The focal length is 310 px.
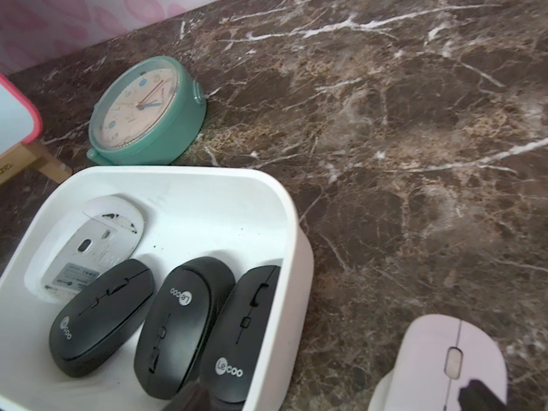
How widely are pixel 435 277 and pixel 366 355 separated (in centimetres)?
6.7

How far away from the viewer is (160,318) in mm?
240

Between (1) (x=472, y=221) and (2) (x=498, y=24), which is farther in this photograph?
(2) (x=498, y=24)

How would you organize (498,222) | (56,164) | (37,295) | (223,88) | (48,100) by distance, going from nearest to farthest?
(498,222) < (37,295) < (223,88) < (56,164) < (48,100)

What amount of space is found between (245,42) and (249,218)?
241mm

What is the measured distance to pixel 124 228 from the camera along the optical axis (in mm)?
306

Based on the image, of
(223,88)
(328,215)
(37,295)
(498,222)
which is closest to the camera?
(498,222)

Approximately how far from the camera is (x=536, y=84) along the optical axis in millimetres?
210

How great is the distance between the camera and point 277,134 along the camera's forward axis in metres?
0.31

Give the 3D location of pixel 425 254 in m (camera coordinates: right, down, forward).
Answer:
(0.106, 0.032, 0.198)

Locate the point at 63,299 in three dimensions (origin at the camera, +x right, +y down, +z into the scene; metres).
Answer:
(-0.176, 0.076, 0.298)

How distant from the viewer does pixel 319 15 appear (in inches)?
14.30

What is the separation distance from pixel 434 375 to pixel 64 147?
0.52m

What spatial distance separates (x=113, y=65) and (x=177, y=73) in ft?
0.73

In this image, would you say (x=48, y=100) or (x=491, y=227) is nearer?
(x=491, y=227)

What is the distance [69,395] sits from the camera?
24.9cm

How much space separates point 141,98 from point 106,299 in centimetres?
20.7

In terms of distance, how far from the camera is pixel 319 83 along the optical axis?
315mm

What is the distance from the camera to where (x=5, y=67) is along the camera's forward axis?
0.72 metres

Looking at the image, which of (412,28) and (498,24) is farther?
(412,28)

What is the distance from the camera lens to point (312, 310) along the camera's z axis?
0.720 ft

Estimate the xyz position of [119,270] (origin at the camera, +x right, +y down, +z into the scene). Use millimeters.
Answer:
(-130, 54, 293)

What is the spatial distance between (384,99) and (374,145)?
4.7 centimetres
